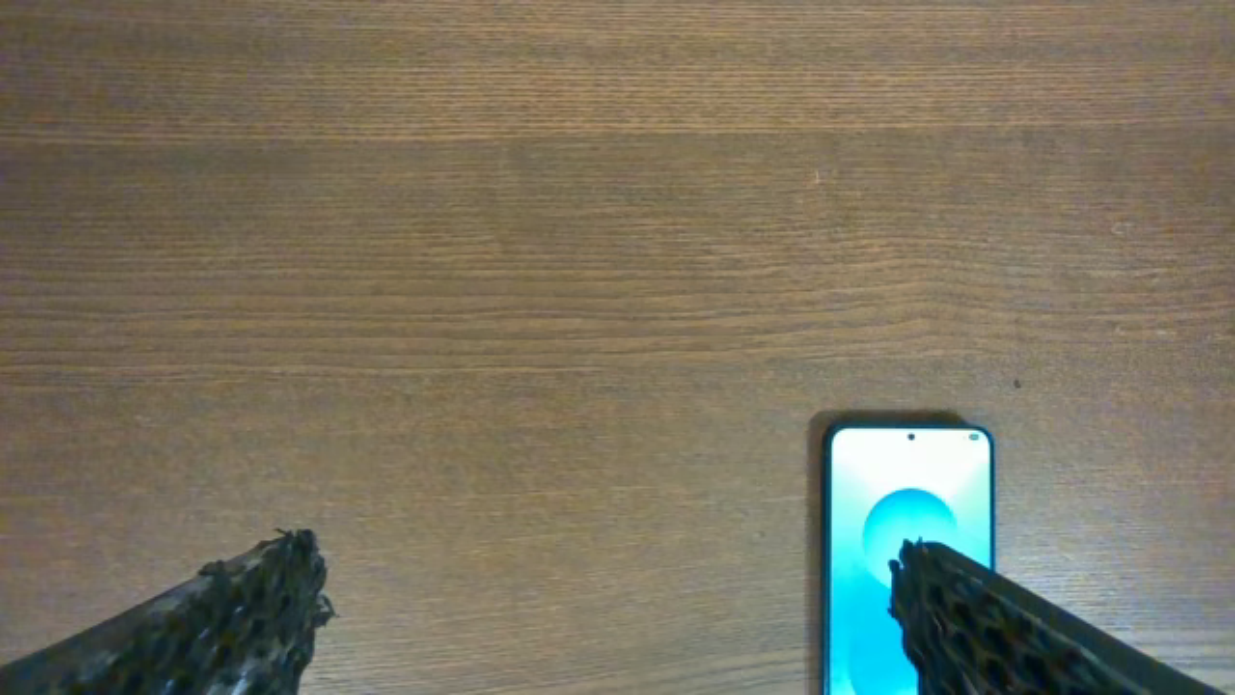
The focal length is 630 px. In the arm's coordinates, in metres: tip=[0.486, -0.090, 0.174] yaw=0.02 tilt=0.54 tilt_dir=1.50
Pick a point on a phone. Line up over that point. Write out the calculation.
Phone: at (907, 473)
Spot straight below the gripper: (593, 460)
Error right in the image ≈ 0.139 m
Error up in the image ≈ -0.006 m
Image right, in the arm's axes = (cos(yaw), sin(yaw)) = (cos(0.02), sin(0.02)) = (1.000, 0.020)
Image up, in the arm's axes = (-sin(yaw), cos(yaw)) = (-0.020, 1.000)
Move = error right · image right + error up · image up = 0.139 · (1.000, 0.020) + (-0.006) · (-0.020, 1.000) = (0.139, -0.003) m
Target = tip + move = (0.486, -0.090) + (0.139, -0.003) = (0.625, -0.093) m
Length of the move = √(0.139² + (-0.003)²) = 0.139 m
Lined up before the move (within 0.02 m)? 0.139 ≥ 0.02, so no
